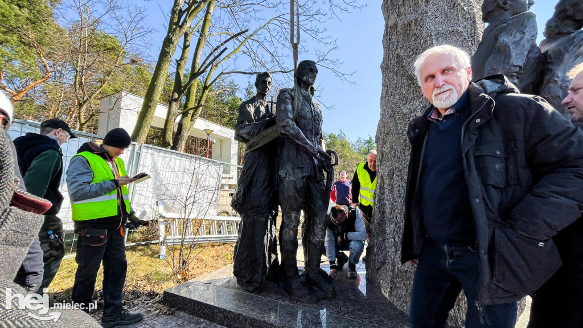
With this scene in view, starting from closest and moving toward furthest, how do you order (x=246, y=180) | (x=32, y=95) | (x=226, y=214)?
(x=246, y=180), (x=226, y=214), (x=32, y=95)

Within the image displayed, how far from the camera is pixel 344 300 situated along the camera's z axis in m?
2.53

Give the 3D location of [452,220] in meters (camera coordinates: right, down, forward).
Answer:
(0.76, 0.26, 1.27)

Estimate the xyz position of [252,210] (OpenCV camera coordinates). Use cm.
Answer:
(-41, 49, 282)

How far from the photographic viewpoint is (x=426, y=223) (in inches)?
55.0

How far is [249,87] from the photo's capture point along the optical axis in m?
19.4

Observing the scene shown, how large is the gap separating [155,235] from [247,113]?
411cm

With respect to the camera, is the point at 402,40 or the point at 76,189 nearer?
the point at 76,189

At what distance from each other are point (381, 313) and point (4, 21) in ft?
45.8

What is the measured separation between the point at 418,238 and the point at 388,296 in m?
1.47

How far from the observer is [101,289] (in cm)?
327

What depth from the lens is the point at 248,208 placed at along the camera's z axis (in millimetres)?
2820

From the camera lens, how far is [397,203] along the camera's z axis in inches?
109

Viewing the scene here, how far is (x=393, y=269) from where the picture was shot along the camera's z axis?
2645 mm

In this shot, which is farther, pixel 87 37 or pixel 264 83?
pixel 87 37

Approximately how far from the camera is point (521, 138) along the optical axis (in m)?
1.10

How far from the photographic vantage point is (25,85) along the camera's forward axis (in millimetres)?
10422

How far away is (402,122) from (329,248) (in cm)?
174

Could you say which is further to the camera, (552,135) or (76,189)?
(76,189)

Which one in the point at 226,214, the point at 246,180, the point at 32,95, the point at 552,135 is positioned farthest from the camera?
the point at 32,95

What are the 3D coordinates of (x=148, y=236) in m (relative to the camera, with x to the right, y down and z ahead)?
(-2.88, 1.45, 5.45)

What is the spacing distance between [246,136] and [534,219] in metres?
2.41

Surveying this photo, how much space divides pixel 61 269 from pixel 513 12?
6.22 metres
